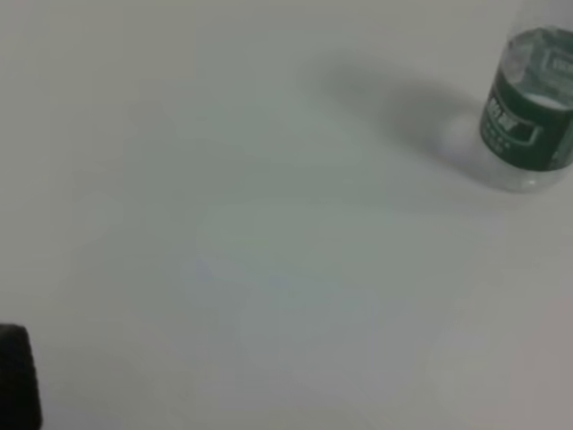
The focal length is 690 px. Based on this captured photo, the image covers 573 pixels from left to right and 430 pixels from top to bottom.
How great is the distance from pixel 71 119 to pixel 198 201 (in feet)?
0.38

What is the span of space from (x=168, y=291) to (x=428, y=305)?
0.464 feet

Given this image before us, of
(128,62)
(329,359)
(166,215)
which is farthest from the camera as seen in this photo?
(128,62)

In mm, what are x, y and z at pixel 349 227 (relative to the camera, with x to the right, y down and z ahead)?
(37, 7, 406)

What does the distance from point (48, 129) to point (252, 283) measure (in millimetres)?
184

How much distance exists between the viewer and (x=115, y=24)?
526mm

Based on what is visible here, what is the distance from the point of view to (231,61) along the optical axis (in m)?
0.50

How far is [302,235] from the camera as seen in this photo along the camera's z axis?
402mm

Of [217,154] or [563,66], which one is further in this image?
[217,154]

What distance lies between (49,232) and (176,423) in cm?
14.3

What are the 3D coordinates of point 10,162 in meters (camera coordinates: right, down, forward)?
(-0.176, -0.034, 0.441)

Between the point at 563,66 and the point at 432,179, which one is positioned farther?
the point at 432,179

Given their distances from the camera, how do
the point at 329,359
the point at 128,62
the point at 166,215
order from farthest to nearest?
the point at 128,62
the point at 166,215
the point at 329,359

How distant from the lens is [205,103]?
471 mm

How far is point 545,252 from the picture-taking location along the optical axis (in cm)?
39.3

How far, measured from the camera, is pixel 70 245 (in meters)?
0.40

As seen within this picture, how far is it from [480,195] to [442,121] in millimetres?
64

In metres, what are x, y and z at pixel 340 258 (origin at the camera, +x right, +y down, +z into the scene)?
(0.030, 0.024, 0.393)

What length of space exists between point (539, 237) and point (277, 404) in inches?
6.99

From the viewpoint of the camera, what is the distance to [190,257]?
0.39m

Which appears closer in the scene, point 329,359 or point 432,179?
point 329,359

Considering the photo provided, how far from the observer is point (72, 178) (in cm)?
43.2

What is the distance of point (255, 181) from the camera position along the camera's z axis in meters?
0.43
